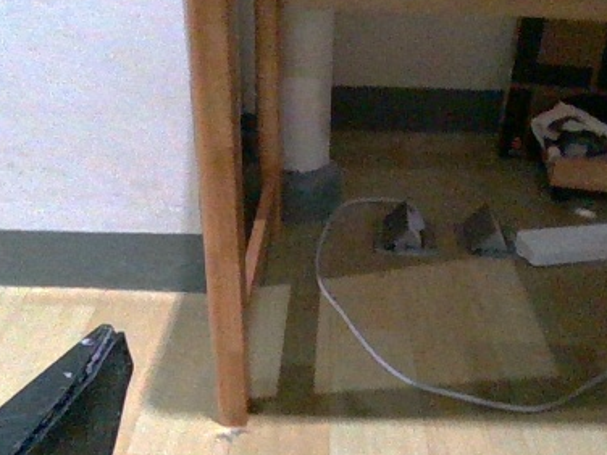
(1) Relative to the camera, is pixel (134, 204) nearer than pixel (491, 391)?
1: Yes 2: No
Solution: 2
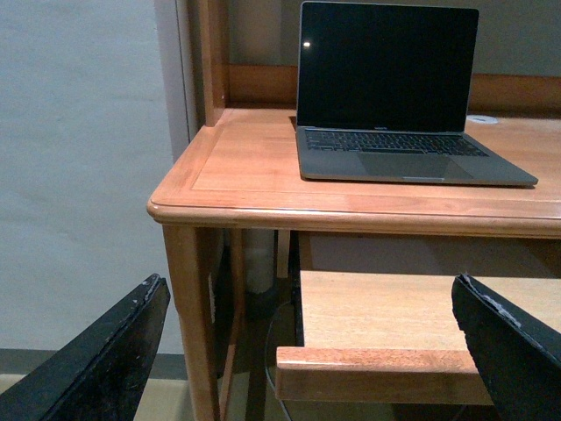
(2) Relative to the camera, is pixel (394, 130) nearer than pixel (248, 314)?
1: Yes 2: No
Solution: 1
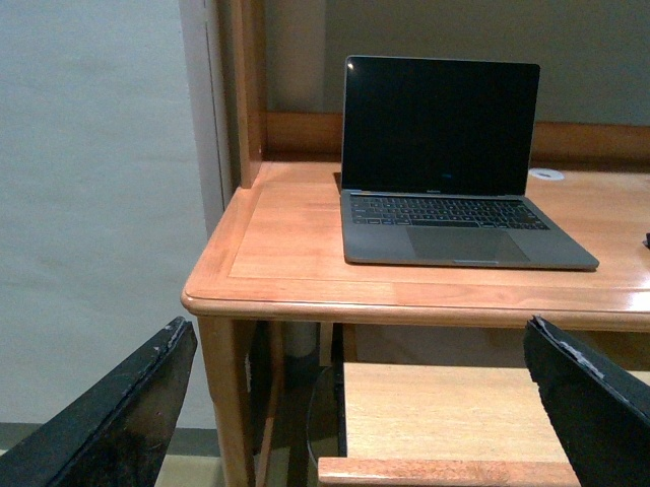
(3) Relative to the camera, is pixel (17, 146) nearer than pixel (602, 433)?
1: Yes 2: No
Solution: 2
